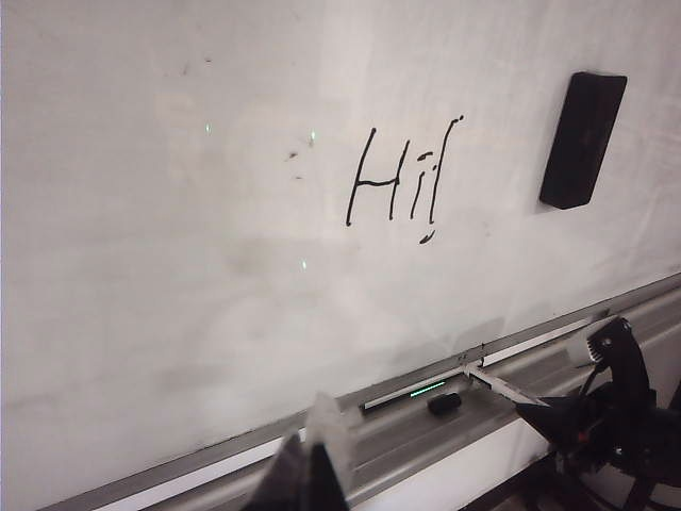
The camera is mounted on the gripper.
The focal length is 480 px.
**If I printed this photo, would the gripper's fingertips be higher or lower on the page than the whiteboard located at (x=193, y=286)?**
lower

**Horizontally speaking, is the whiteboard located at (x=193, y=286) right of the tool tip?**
no

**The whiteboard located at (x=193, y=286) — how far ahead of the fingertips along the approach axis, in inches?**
roughly 8 in

